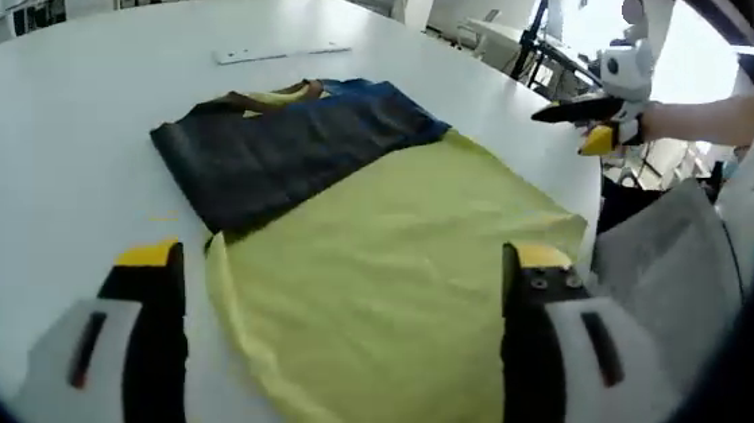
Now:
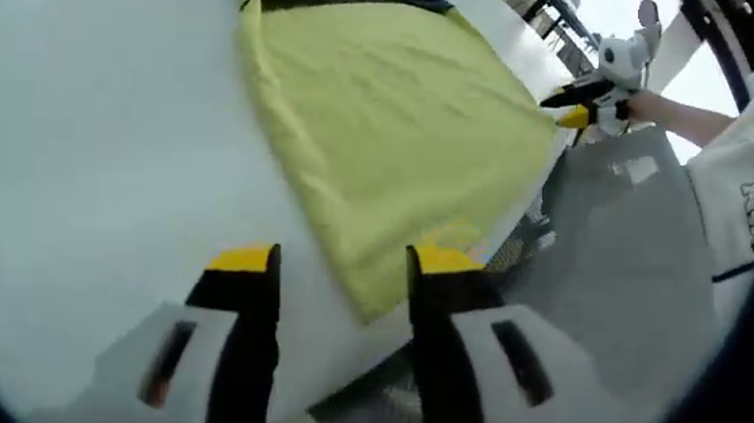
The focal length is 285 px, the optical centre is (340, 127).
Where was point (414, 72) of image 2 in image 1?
[423, 265]
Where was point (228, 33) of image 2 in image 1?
[200, 287]
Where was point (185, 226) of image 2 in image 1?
out of view
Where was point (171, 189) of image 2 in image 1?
out of view
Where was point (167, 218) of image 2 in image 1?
out of view
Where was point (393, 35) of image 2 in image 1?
[390, 218]
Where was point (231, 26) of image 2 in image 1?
[201, 275]
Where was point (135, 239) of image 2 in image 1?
out of view
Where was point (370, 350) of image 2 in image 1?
out of view
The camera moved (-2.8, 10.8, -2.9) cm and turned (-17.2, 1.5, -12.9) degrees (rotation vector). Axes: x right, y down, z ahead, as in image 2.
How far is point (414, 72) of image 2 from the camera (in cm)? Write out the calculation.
In image 1: (423, 265)
Lens distortion: too large to triangulate
Depth by eye ≈ 25.5 cm
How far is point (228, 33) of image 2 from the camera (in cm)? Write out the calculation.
In image 1: (200, 287)
Lens distortion: too large to triangulate
Depth by eye ≈ 20.0 cm
